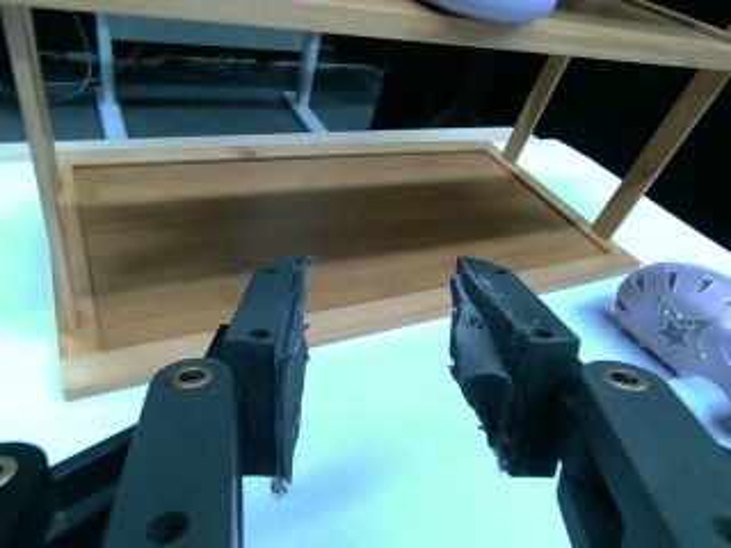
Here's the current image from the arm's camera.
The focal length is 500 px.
**Is the separation between the spot at pixel [115, 302] and the camera under 20 in?**
Yes.

**Please report how much more distance separates the camera from the spot at pixel [42, 55] than from the spot at pixel [316, 453].**
60 in.

**Find the depth of the spot at pixel [681, 26].**
15 in.

**Would you say the spot at pixel [549, 268] is behind the spot at pixel [181, 345], depth-wise, from the camera's view?**
Yes.

**how far is it the spot at pixel [181, 345] to the spot at pixel [99, 494]**
9 in.

